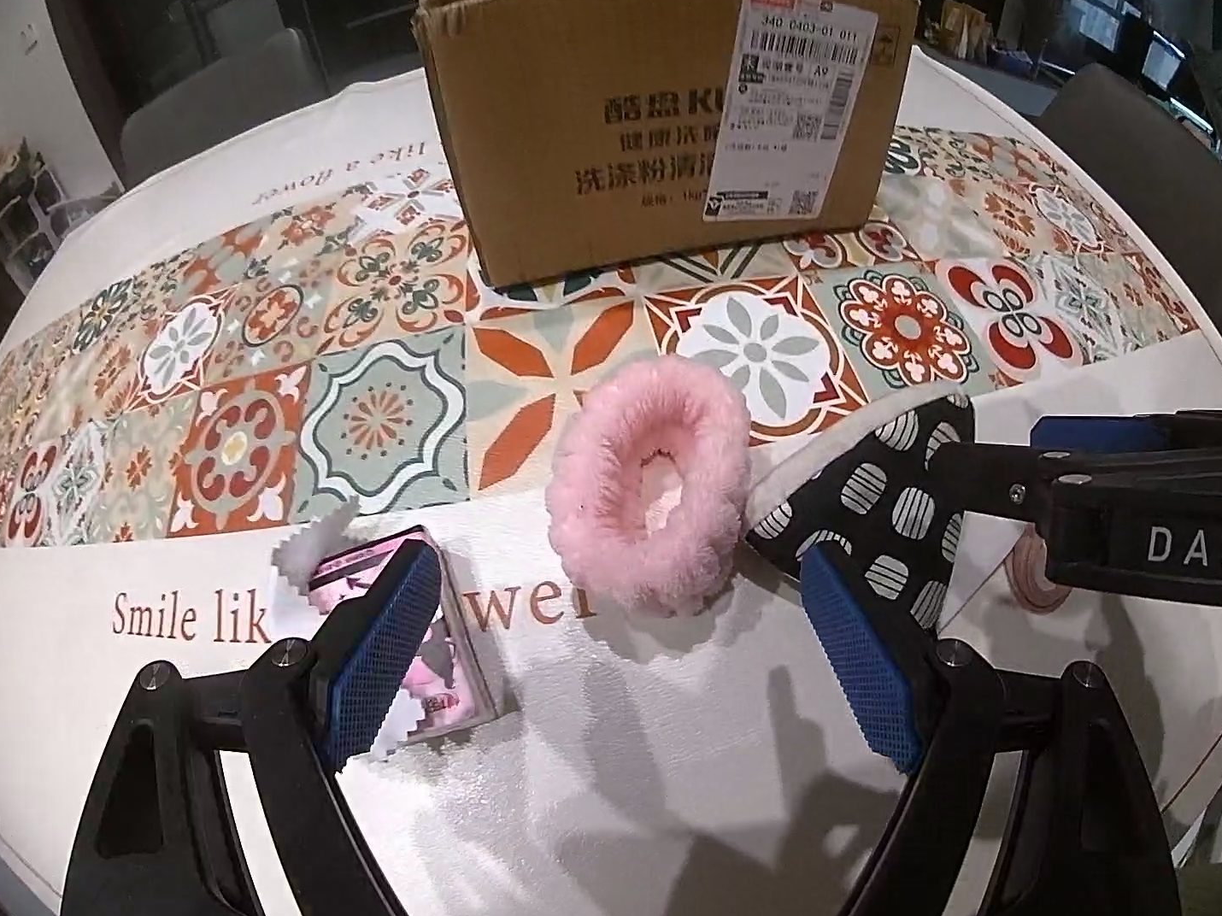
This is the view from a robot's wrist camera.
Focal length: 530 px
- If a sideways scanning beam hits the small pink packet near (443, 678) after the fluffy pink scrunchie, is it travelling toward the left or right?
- Left.
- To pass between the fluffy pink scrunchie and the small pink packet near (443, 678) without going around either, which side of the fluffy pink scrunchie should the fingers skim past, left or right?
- Left.
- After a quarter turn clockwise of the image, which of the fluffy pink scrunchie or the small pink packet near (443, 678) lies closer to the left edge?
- The small pink packet.
